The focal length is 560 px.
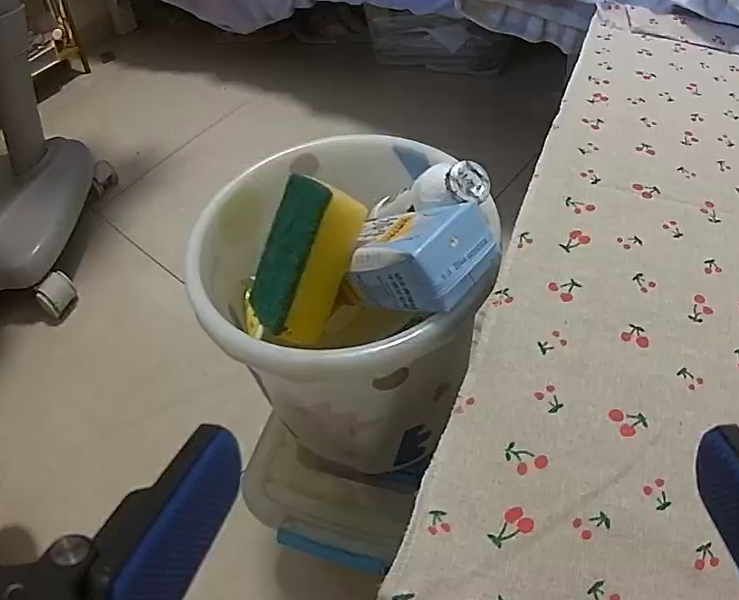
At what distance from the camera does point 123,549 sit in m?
0.073

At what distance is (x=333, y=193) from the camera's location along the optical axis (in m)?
0.291

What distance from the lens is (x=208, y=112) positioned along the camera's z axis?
1.076m

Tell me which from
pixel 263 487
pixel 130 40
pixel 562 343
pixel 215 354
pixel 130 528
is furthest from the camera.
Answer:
pixel 130 40

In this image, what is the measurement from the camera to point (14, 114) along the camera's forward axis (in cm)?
75.5

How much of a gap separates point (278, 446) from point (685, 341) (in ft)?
1.054

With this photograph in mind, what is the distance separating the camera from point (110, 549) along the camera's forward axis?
0.240 feet

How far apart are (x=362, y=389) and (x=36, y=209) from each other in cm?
74.0

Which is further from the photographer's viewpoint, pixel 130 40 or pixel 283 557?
pixel 130 40

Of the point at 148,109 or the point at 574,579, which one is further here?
the point at 148,109

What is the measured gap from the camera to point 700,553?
0.167 m

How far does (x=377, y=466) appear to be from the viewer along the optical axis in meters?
0.400

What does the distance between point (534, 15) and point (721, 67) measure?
0.292m

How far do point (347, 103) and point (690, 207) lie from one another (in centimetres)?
81.7

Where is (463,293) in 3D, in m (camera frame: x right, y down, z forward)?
(0.045, -0.003, 0.268)

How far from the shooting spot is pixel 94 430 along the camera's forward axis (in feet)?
2.049

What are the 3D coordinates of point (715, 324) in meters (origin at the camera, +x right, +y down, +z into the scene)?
(0.165, 0.013, 0.232)
